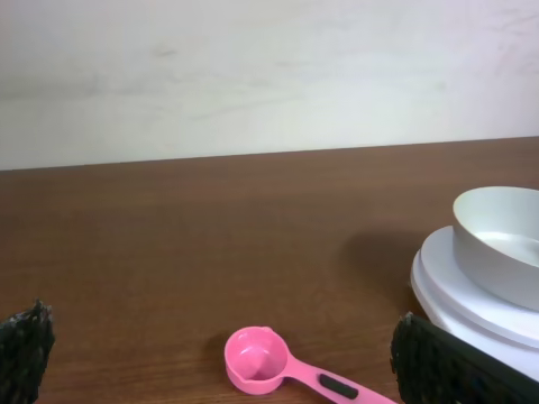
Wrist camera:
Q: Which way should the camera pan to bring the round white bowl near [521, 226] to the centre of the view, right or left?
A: Right
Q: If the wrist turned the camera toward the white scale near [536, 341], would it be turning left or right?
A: Right
